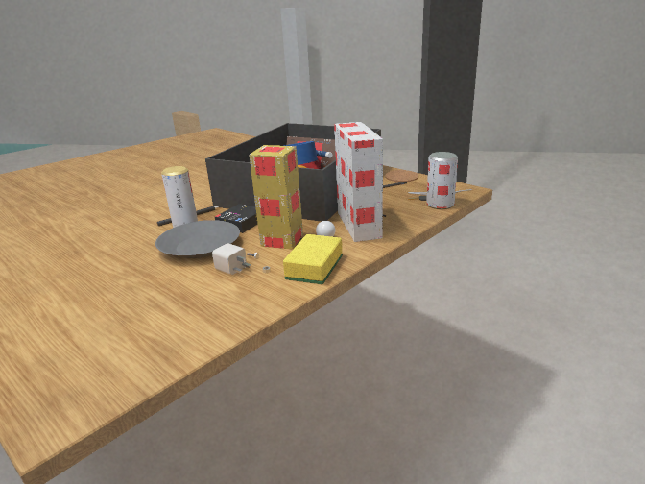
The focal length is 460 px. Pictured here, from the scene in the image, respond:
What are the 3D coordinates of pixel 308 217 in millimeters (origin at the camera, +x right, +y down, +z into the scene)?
(-31, -56, 1055)

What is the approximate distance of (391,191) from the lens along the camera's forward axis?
3.924 feet

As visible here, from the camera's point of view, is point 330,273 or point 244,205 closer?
point 330,273

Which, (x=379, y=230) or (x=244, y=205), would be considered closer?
(x=379, y=230)

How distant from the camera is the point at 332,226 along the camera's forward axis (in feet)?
3.093

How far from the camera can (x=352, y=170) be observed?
87.6cm

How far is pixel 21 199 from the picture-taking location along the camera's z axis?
50.12 inches

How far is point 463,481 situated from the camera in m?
1.199

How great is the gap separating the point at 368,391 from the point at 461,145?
154.1 cm

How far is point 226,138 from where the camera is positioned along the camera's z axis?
5.860 feet

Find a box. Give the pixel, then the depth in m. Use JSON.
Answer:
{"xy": [276, 195], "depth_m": 0.886}

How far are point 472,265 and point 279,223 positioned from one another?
1.532 m

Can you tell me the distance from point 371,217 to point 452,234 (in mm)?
1706

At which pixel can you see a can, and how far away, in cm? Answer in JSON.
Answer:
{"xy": [441, 180], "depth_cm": 103.7}

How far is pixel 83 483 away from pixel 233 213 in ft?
2.856

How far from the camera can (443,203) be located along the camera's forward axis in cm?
106.1

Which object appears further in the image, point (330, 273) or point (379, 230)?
point (379, 230)

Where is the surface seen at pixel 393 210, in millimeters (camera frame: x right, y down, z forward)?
(166, -74, 1081)

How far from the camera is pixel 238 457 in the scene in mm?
1326
